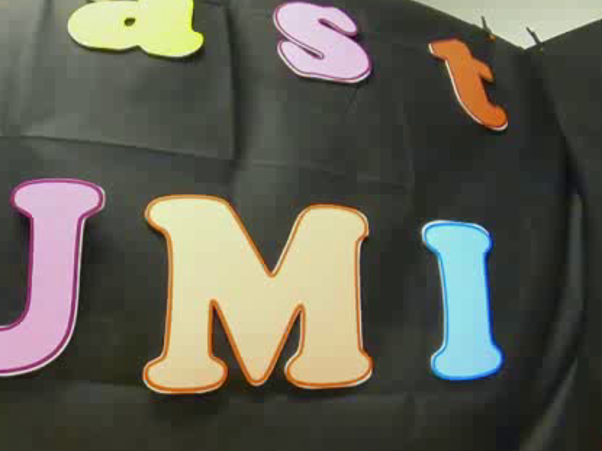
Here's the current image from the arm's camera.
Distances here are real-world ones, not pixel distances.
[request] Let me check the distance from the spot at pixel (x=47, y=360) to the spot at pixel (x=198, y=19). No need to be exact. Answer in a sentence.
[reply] In the real scene, the spot at pixel (x=47, y=360) and the spot at pixel (x=198, y=19) are separated by 73cm, point to point.
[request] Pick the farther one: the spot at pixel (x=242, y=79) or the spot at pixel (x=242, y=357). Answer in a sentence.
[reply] Checking the spot at pixel (x=242, y=79) against the spot at pixel (x=242, y=357), the farther from the camera turns out to be the spot at pixel (x=242, y=79).
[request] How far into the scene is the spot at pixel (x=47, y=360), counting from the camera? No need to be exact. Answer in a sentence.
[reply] From the lens, the spot at pixel (x=47, y=360) is about 50cm away.
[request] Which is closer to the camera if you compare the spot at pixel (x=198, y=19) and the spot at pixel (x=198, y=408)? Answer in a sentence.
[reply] Looking at the spot at pixel (x=198, y=19) and the spot at pixel (x=198, y=408), the camera sits closer to the spot at pixel (x=198, y=408).
